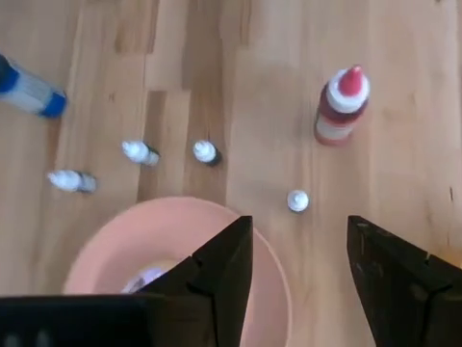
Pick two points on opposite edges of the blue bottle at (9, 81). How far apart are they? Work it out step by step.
Physical size ≈ 3.2 cm
Edges: (1, 100), (17, 64)
Apparent size = √((17 - 1)² + (100 - 64)²) = 39 px
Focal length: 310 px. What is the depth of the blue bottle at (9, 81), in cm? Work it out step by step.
Distance from the camera = focal length × physical size / apparent size = 310 × 3.2 / 39 = 25.4 cm
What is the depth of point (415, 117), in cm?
30.0
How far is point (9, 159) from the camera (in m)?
0.312
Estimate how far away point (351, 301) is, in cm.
27.4
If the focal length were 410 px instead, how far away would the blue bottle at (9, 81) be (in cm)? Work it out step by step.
Distance from the camera = focal length × physical size / apparent size = 410 × 3.2 / 39 = 33.6 cm
